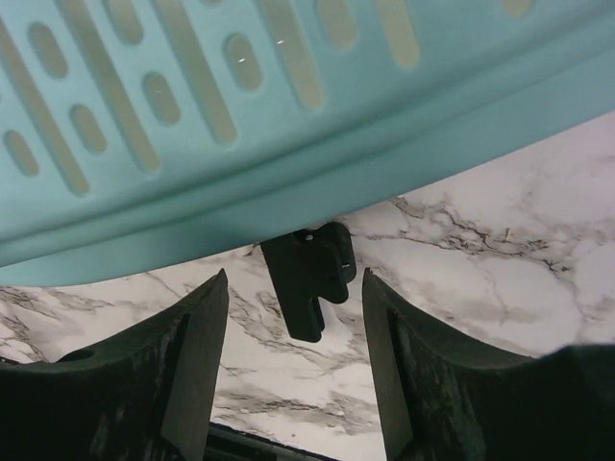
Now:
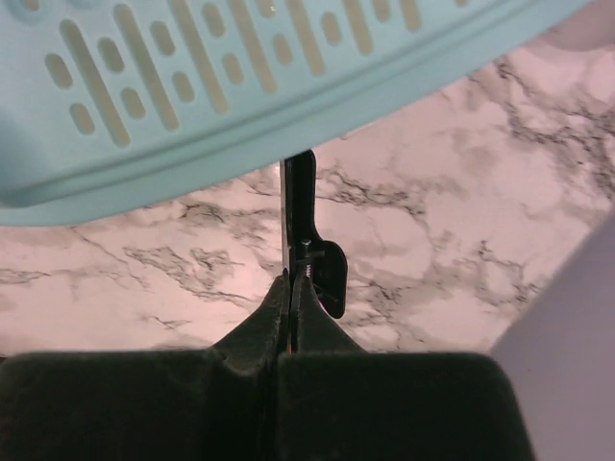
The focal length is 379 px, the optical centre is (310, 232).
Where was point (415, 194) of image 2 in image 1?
[560, 244]
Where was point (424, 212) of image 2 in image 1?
[571, 269]
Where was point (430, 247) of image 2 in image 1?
[577, 316]
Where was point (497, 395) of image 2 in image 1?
on the gripper
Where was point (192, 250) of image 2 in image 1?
[258, 293]
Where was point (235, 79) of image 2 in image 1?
[249, 81]
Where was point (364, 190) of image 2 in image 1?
[483, 235]
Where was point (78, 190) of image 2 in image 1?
[42, 253]
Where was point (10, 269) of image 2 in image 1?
[77, 295]
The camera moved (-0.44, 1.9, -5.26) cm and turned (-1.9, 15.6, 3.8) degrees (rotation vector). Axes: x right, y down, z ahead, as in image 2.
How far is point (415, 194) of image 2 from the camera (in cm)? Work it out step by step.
Match in image 1: (560, 244)
Lens distortion: small
With the camera's turn undone = (560, 244) rotated by (1.9, -15.6, -3.8) degrees = (432, 219)
Parallax in y = 219 - 194 = 25 px
Pixels from centre = 219 - 232 = -13 px
Depth = (focal length * move down - pixels from centre * move ahead) / parallax = (379 * 1.9 - (-13) * (-5.26)) / 25 = (720.1 - 68.38) / 25 = 651.72 / 25 = 26.1 cm
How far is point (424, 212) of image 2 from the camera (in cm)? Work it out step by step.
Match in image 1: (571, 269)
Lens distortion: small
With the camera's turn undone = (571, 269) rotated by (1.9, -15.6, -3.8) degrees = (441, 240)
Parallax in y = 240 - 212 = 28 px
Pixels from centre = 240 - 232 = 8 px
Depth = (focal length * move down - pixels from centre * move ahead) / parallax = (379 * 1.9 - 8 * (-5.26)) / 28 = (720.1 - (-42.08)) / 28 = 762.18 / 28 = 27.2 cm
